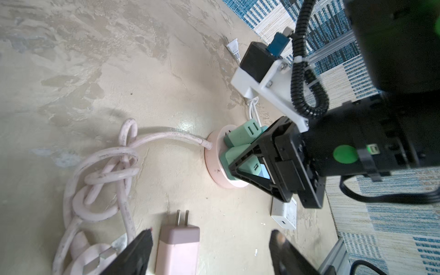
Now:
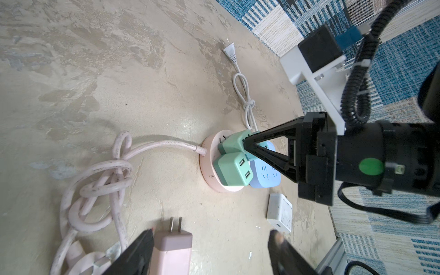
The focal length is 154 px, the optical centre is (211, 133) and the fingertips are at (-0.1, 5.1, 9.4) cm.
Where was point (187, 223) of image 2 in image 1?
[194, 217]
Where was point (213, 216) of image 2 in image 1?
[219, 211]
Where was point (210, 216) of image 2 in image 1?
[215, 211]
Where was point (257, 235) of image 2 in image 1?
[262, 232]
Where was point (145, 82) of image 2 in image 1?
[150, 73]
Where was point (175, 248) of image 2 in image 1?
[183, 242]
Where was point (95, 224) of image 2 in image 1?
[101, 213]
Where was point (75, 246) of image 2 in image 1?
[80, 236]
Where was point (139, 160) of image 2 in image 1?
[144, 151]
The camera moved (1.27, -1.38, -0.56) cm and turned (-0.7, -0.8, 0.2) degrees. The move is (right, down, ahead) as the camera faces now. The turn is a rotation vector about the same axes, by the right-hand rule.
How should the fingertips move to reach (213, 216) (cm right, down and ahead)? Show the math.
In image 1: (219, 211)
Lens distortion: small
Without the rotation = (219, 211) rotated by (0.7, 0.8, -0.2) degrees = (221, 209)
Shift in x = 221 - 213 = 8 px, too small to triangulate
Estimated depth ~ 24.8 cm
Right of the camera ~ 0.4 cm
Down from the camera ~ 12.6 cm
From the fingertips = (right, down, depth) - fingertips = (0.4, 12.6, 24.8) - (-0.1, 5.1, 9.4) = (0.5, 7.5, 15.4) cm
Between the fingers? no
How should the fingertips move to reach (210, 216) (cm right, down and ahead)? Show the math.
In image 1: (215, 211)
Lens distortion: small
Without the rotation = (215, 211) rotated by (0.7, 0.8, -0.2) degrees = (217, 209)
Shift in x = 217 - 210 = 7 px, too small to triangulate
Estimated depth ~ 24.3 cm
Right of the camera ~ -0.2 cm
Down from the camera ~ 12.4 cm
From the fingertips = (right, down, depth) - fingertips = (-0.2, 12.4, 24.3) - (-0.1, 5.1, 9.4) = (-0.1, 7.3, 14.9) cm
Between the fingers? no
